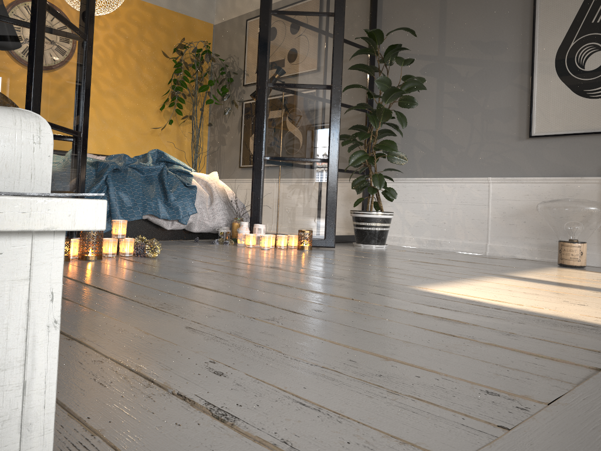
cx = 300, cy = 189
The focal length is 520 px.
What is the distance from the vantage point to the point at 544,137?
3.73 metres

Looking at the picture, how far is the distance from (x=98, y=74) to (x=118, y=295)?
464cm

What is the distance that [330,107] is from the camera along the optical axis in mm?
3891

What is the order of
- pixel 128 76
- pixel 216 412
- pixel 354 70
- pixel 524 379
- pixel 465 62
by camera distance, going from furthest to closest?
pixel 128 76 → pixel 354 70 → pixel 465 62 → pixel 524 379 → pixel 216 412

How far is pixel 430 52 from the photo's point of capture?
14.7ft

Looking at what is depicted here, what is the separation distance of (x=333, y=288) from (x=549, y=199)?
7.80 feet

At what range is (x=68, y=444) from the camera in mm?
673

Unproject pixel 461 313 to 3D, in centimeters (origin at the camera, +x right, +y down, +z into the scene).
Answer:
(51, 39, 166)

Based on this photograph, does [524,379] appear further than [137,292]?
No

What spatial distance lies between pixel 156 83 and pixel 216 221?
9.48 feet

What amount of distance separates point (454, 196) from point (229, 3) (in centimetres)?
401

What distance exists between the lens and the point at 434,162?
439cm

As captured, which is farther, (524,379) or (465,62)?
(465,62)

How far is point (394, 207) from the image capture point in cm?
465

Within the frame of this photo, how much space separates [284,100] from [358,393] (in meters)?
3.18

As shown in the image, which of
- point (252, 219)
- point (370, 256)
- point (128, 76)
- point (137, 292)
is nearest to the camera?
point (137, 292)

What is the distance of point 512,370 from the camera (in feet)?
3.53

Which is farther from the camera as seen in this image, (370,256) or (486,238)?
(486,238)

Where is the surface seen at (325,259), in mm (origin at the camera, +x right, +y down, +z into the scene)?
(149, 418, 3111)

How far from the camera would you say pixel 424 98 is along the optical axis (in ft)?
14.7

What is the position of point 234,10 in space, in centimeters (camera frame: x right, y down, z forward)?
(-83, -225, 652)

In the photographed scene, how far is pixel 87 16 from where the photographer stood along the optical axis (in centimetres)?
294

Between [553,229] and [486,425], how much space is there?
290cm
